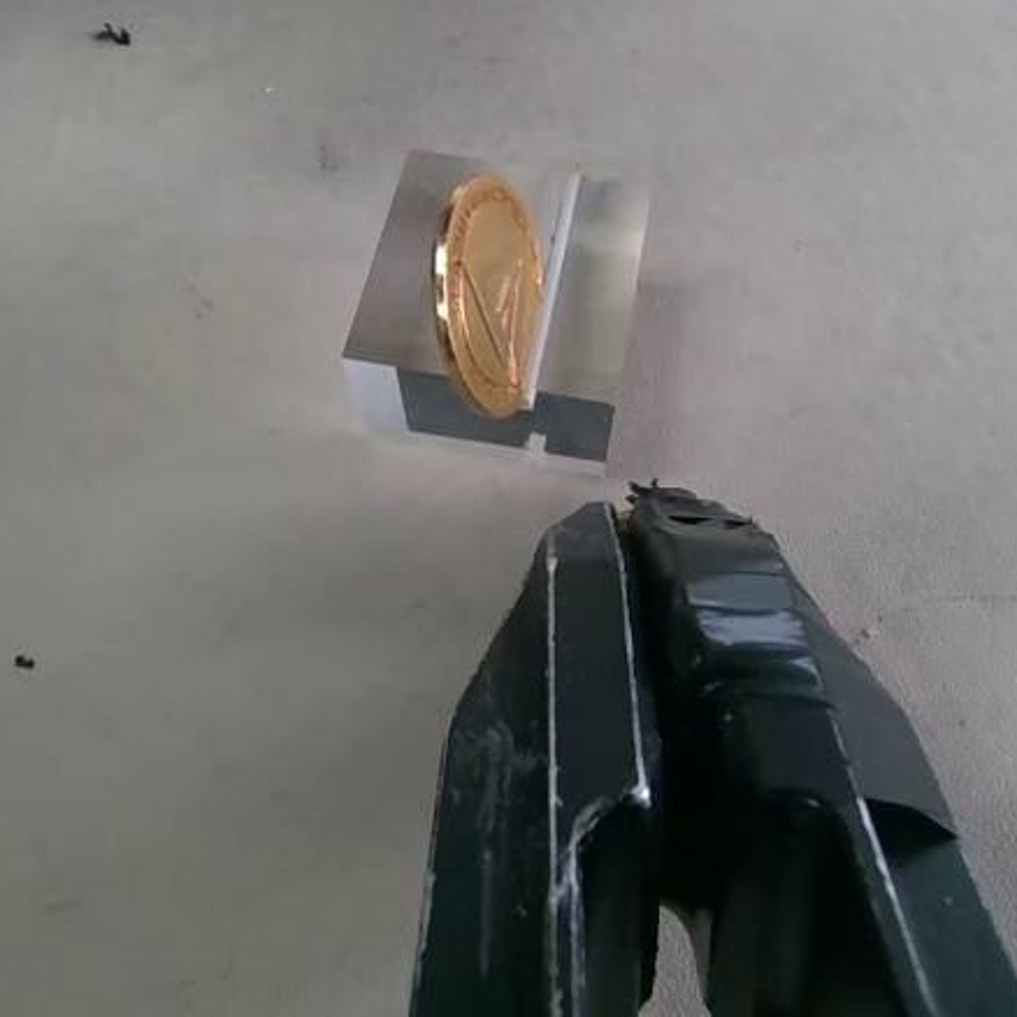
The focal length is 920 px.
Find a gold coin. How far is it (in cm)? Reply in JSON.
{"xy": [488, 263], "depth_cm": 9.5}
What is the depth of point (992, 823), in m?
0.10
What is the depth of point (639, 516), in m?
0.09
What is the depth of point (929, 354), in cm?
11.8
